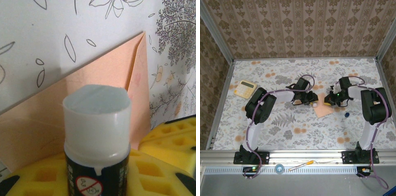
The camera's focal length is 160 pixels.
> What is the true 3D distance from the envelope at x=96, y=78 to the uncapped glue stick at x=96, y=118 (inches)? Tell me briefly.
Somewhere around 1.9 inches.
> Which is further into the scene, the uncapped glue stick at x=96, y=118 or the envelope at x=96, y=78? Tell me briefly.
Farther: the envelope
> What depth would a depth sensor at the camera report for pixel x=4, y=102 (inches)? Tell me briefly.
Pixel x=4, y=102 sits about 2.4 inches away.
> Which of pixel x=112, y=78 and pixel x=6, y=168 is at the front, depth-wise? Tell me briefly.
Pixel x=6, y=168 is the nearer one.
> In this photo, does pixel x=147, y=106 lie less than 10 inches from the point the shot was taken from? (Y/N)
Y
